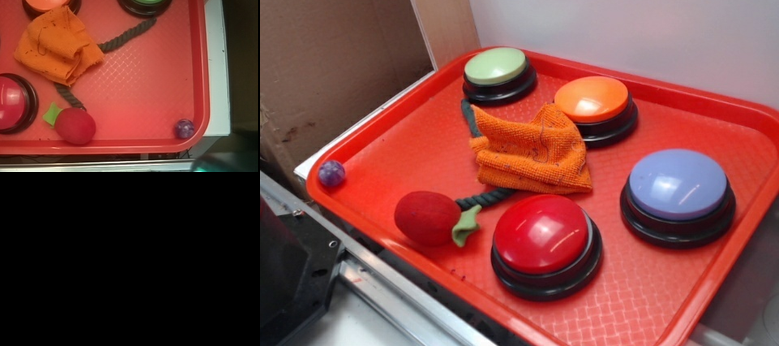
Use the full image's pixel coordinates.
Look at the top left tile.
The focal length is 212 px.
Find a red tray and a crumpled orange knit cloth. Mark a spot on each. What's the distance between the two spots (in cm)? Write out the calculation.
Red tray: pixel (160, 73), depth ≈ 30.5 cm
Crumpled orange knit cloth: pixel (58, 47), depth ≈ 25.0 cm
Offset across the image ≈ 13.5 cm
Depth offset = 30.5 − 25.0 = 5.5 cm
Total distance = √(offset across the image² + depth offset²) = √(13.5² + 5.5²) = 14.6 cm
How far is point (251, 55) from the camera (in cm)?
29.1
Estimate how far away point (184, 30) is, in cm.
30.8
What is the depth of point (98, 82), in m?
0.301
